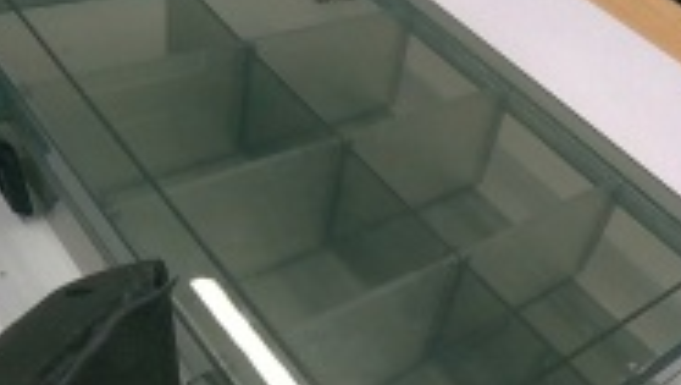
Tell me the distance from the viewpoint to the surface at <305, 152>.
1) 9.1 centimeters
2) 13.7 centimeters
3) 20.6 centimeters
3

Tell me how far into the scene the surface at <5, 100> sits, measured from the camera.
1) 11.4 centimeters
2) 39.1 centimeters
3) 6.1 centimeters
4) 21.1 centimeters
4

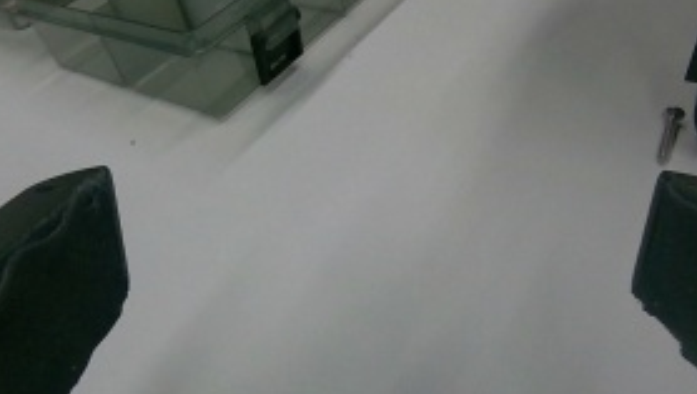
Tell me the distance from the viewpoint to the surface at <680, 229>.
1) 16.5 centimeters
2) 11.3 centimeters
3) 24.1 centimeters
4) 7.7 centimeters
4

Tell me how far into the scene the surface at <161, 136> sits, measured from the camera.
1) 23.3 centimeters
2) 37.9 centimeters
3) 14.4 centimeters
1

